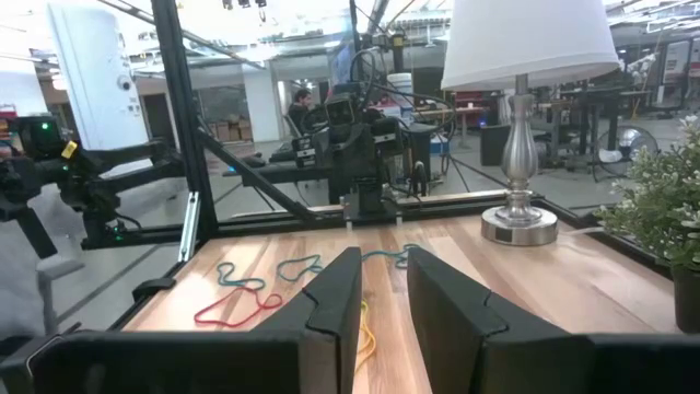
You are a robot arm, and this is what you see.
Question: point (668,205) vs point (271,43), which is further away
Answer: Point (271,43)

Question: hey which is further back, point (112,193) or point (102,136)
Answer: Point (102,136)

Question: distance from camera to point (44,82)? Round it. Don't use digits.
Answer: Four hundred ten centimetres

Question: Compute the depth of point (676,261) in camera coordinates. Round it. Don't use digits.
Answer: Thirty-one centimetres

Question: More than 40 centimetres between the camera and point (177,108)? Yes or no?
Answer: Yes

